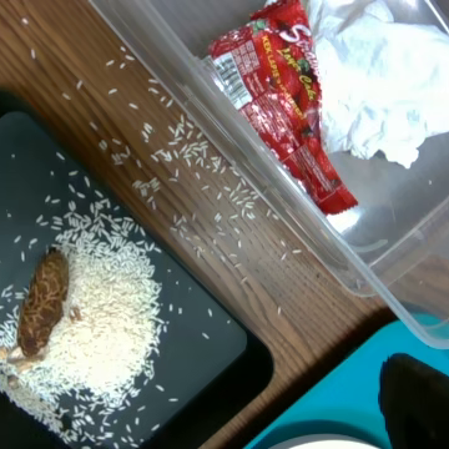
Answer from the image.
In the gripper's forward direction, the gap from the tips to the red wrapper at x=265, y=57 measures 19.5 cm.
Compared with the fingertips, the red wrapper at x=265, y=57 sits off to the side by 4.5 cm to the right.
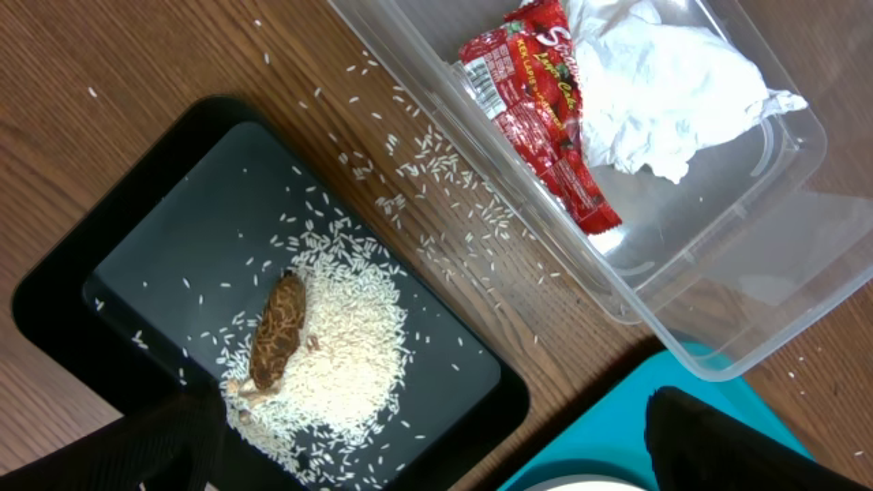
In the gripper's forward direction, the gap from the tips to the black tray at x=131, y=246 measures 18.2 cm.
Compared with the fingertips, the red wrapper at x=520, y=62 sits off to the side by 4.5 cm to the right.
